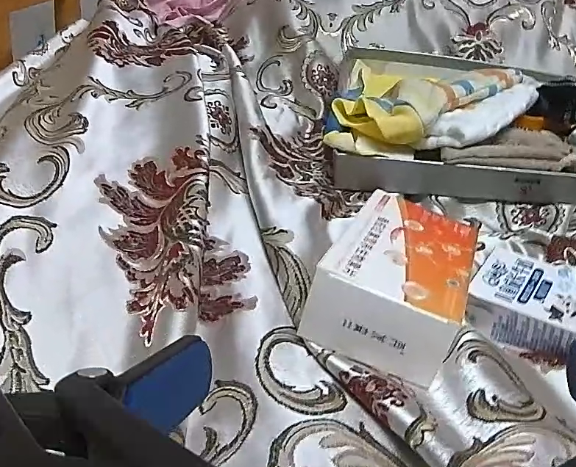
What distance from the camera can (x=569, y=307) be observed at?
296 mm

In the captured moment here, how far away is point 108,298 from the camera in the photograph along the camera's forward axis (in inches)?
10.49

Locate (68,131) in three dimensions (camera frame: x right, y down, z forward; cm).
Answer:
(-15.2, -6.7, 35.0)

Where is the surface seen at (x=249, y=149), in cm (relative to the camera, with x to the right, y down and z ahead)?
(-3.2, -6.7, 44.0)

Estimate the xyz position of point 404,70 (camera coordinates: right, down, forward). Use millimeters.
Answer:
(136, -196, 631)

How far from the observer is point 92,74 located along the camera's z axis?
0.42 metres

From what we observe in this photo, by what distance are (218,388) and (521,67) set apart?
23.36 inches

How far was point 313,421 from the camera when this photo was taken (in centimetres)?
22.6

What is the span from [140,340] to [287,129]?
33.8cm

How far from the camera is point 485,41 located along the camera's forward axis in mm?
648

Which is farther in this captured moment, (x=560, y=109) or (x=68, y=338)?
(x=560, y=109)

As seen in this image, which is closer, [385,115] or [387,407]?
[387,407]

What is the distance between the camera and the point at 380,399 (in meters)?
0.23

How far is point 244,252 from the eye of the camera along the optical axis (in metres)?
0.35

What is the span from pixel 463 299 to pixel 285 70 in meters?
0.44

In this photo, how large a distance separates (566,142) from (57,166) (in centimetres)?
42.6

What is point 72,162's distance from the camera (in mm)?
325

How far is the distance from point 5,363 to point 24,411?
0.14 metres

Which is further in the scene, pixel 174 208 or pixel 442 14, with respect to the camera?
pixel 442 14

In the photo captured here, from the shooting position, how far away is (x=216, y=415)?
22.8 centimetres

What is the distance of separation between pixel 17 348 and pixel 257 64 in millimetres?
503

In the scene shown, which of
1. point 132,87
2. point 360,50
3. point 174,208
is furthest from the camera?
point 360,50

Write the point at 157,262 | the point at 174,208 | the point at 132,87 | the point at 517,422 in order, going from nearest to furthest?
1. the point at 517,422
2. the point at 157,262
3. the point at 174,208
4. the point at 132,87
